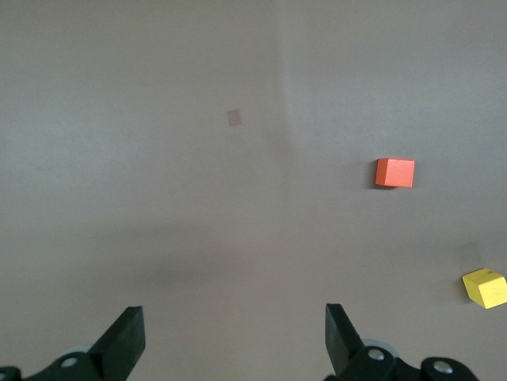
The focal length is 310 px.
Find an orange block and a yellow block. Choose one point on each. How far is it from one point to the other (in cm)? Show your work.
Orange block: at (394, 171), depth ~ 54.2 cm
Yellow block: at (485, 285), depth ~ 55.8 cm
Gap across the image ~ 27.2 cm
Depth gap = 55.8 - 54.2 = 1.6 cm
Straight-line distance = sqrt(gap across the image**2 + depth gap**2) = sqrt(27.2**2 + 1.6**2) = 27.2 cm
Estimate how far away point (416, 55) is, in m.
0.563
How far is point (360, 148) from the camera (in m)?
0.582
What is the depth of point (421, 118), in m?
0.574
